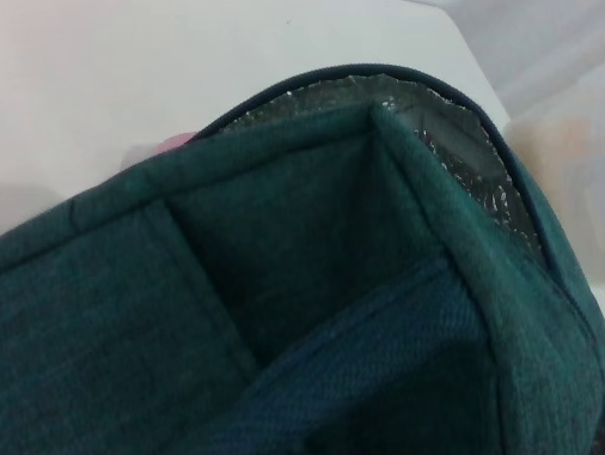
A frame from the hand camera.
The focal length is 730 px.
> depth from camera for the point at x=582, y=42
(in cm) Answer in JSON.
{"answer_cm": 106.8}
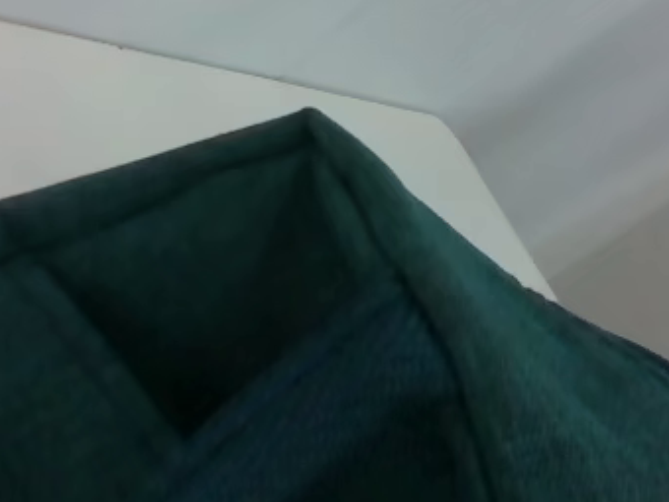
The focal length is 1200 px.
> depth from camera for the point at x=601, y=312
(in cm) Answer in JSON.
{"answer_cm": 142.7}
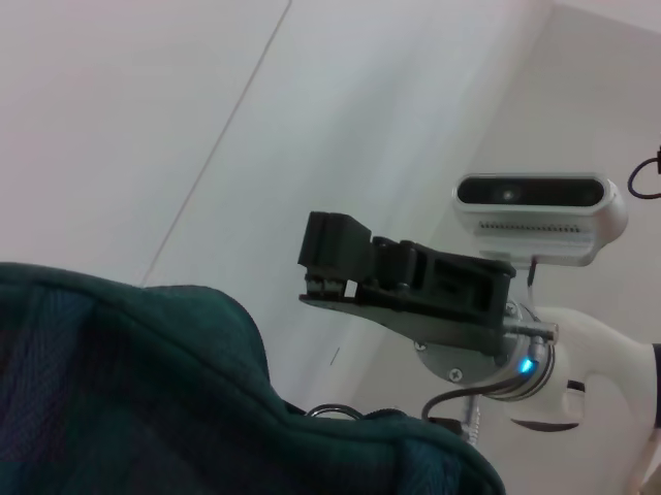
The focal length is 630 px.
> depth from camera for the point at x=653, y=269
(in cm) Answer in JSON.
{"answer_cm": 135.4}
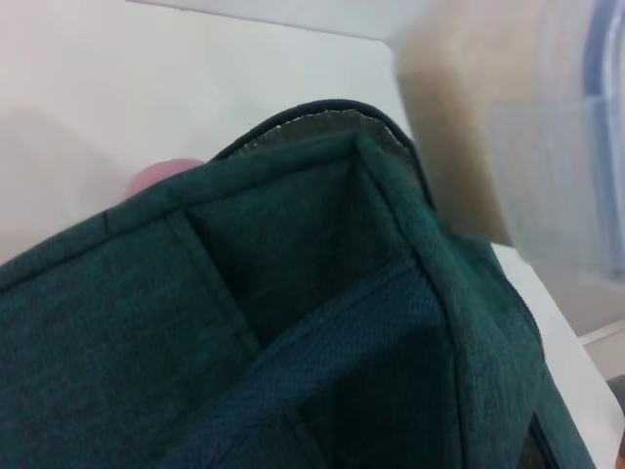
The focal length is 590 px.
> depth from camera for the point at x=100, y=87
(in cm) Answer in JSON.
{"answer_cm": 37.2}
